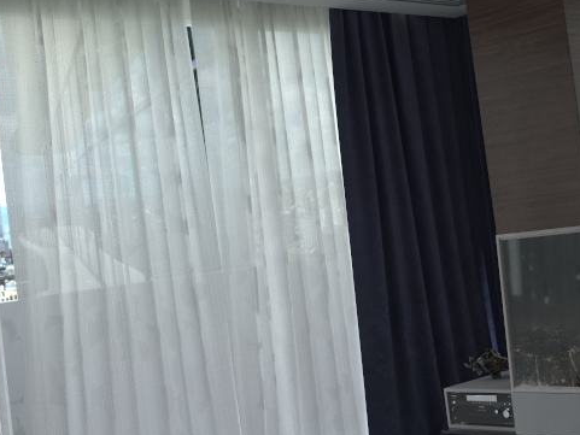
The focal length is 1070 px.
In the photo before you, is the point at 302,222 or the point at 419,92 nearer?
the point at 302,222

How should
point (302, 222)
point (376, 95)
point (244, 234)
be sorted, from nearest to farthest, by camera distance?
point (244, 234)
point (302, 222)
point (376, 95)

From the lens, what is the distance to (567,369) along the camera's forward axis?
457 centimetres

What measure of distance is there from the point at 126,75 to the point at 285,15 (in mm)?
1140

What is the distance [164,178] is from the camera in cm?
511

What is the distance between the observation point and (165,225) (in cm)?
504

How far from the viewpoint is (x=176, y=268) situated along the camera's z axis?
16.7 ft

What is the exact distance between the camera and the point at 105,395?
4.72 meters

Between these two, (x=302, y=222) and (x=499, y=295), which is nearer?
(x=302, y=222)

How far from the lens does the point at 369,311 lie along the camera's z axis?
591cm

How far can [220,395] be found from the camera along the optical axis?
519 cm

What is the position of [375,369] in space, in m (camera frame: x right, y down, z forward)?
(0.47, 0.84, 5.90)

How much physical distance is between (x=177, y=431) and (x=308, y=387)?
84 cm

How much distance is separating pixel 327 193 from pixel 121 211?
4.28ft

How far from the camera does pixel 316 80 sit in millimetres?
5871

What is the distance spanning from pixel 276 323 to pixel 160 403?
848mm

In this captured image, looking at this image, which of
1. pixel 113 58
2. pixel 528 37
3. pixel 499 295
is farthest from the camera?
pixel 499 295

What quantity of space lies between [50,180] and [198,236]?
0.86 meters

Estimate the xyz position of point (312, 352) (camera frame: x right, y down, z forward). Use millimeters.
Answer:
(119, 707, 5606)

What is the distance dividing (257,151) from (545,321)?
176cm

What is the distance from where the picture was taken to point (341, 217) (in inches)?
231

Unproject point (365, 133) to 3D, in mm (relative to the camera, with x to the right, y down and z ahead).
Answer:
(427, -476, 5989)

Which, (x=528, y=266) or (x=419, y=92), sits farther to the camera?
(x=419, y=92)
